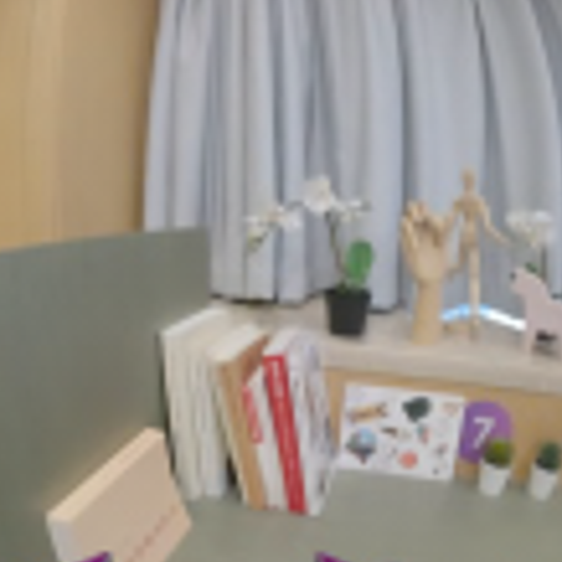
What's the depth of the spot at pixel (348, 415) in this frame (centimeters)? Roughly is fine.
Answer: 75
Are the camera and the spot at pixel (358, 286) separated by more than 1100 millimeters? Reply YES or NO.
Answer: NO.
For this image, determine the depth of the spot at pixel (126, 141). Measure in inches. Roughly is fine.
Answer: 43
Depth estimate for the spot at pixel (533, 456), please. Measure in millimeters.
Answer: 682
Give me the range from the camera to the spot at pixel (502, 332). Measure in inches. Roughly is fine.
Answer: 36
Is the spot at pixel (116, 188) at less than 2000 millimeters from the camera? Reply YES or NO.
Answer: YES.
